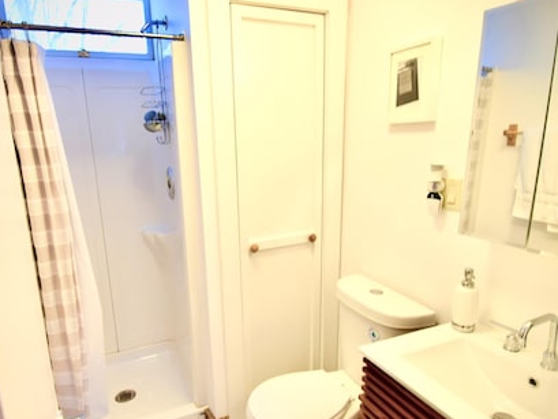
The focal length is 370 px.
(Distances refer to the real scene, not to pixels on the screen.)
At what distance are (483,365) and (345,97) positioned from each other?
50.9 inches

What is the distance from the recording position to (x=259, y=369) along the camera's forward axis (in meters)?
1.89

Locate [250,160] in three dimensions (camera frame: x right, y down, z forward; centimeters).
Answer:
(-14, -22, 171)

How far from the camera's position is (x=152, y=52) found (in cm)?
228

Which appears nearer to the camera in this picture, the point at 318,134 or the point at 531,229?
the point at 531,229

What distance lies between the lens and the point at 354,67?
72.8 inches

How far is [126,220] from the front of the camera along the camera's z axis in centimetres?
242

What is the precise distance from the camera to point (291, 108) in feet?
5.84

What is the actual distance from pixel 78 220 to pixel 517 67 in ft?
5.30

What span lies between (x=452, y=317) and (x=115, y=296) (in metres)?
2.05

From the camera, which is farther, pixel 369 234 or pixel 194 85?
pixel 369 234

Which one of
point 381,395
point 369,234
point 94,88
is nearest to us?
point 381,395

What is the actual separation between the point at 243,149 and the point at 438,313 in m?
1.06

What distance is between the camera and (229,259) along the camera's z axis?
1.72 metres

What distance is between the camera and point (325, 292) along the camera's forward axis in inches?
79.0

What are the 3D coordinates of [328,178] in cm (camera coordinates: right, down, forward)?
(24, -15, 192)

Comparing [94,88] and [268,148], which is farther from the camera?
[94,88]

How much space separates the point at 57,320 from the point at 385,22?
1.84m

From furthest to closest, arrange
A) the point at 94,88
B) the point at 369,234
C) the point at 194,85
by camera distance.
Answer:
1. the point at 94,88
2. the point at 369,234
3. the point at 194,85

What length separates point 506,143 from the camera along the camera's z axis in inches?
49.1

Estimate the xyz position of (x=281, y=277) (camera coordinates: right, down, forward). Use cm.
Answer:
(1, 35, 188)

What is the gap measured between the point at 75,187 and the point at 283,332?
1.54 meters

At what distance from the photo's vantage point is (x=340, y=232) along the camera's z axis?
78.8 inches
